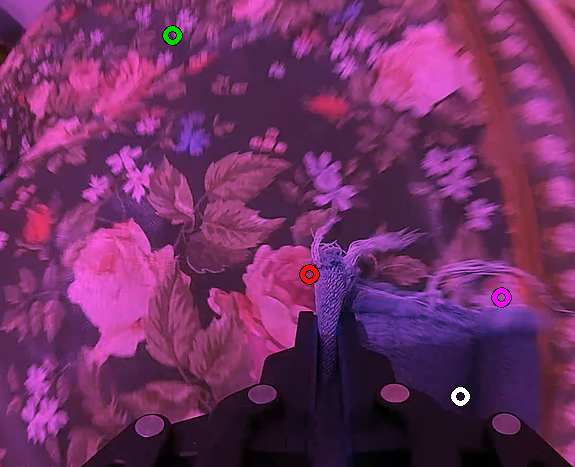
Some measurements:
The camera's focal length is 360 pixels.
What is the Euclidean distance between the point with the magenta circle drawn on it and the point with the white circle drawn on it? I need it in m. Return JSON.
{"estimate_m": 0.05}

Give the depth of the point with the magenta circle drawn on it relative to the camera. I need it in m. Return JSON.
{"estimate_m": 0.13}

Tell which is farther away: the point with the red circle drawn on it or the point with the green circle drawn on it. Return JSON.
{"estimate": "point with the green circle drawn on it"}

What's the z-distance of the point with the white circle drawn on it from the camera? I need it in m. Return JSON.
{"estimate_m": 0.11}

